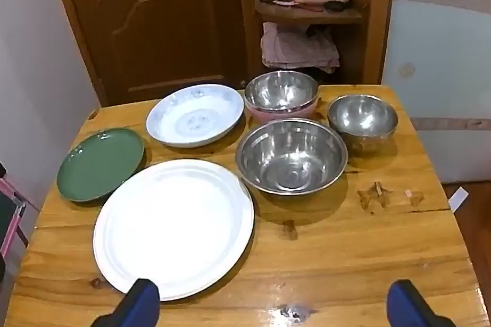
**From the viewpoint of someone looking back toward the camera, is the green plate near column 100, row 164 on their left or right?**
right

**Would turning the camera to the right make the small steel bowl near column 363, row 118 drift toward the edge of the frame?**
no

